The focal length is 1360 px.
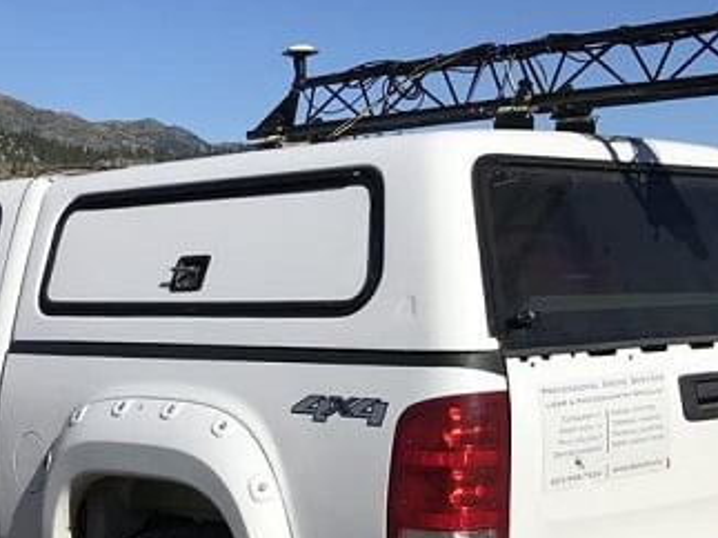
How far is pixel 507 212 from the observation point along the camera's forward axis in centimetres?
369

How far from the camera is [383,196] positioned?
3605 millimetres

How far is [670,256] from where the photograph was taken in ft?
13.7

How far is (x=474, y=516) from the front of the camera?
3.28 meters

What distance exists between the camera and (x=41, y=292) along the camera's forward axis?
4.46 meters

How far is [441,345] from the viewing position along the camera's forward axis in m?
3.34

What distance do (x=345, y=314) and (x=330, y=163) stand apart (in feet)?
1.55

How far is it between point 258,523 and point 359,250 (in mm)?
768

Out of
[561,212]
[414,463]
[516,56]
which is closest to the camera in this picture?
[414,463]

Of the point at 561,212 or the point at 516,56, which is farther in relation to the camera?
the point at 516,56

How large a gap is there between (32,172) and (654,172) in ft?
7.32

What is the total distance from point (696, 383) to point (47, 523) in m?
1.98

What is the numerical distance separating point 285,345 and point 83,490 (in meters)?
0.95

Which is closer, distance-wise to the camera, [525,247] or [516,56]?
[525,247]

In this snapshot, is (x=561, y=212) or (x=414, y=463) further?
(x=561, y=212)

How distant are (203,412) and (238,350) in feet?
0.66

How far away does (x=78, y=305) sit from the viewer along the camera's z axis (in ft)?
14.1

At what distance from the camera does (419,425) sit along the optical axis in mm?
3293

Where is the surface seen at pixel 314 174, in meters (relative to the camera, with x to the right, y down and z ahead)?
(-0.13, -0.26, 3.80)

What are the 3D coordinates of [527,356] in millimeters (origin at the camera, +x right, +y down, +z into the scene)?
(415, 220, 3420)

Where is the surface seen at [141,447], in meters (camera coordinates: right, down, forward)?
(-0.62, 0.51, 3.83)

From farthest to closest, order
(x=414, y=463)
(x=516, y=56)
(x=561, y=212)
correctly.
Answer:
1. (x=516, y=56)
2. (x=561, y=212)
3. (x=414, y=463)

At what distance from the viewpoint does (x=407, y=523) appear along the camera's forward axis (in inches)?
130
